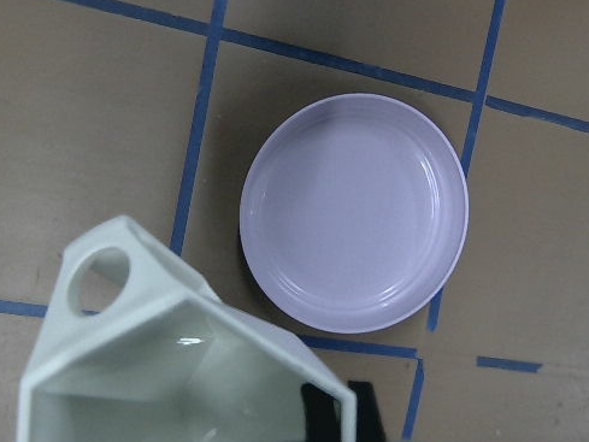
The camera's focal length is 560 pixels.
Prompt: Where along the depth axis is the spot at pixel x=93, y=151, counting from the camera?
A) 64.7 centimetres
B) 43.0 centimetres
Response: B

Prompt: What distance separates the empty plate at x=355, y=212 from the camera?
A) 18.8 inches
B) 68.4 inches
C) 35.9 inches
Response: A

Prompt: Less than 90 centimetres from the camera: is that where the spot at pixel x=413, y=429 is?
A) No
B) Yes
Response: B

